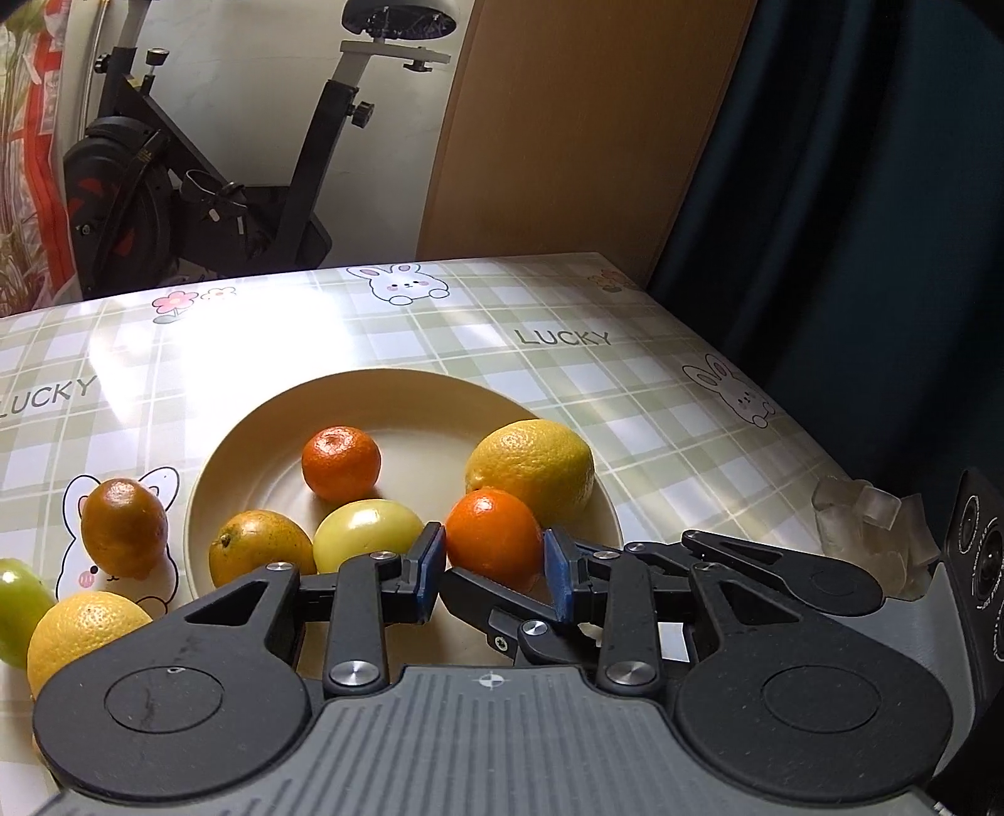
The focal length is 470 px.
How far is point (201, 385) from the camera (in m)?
0.251
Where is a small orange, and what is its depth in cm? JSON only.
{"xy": [339, 463], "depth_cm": 19.7}
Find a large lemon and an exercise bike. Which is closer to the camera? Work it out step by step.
Large lemon: pixel (538, 460), depth ~ 19.5 cm
Exercise bike: pixel (148, 202), depth ~ 74.6 cm
Comparison: 19.5 < 74.6
Closer to the camera: large lemon
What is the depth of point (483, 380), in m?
0.314
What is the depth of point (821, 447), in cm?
37.1
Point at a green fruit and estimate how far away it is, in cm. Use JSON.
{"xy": [371, 525], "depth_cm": 15.8}
